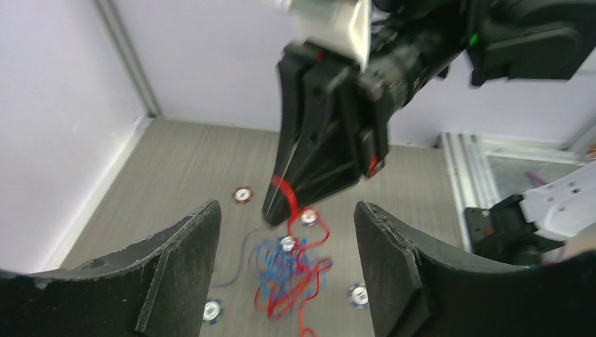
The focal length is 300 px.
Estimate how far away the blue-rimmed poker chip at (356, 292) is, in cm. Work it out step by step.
Actual size: about 3.7 cm
Edges: (356, 283), (358, 307)
Apparent size = sqrt((358 - 356)^2 + (307 - 283)^2) = 24 px
Depth = focal length * actual size / apparent size = 300 * 3.7 / 24 = 46.2 cm
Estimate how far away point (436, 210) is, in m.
0.60
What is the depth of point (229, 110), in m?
0.76
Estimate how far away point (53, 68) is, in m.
0.50
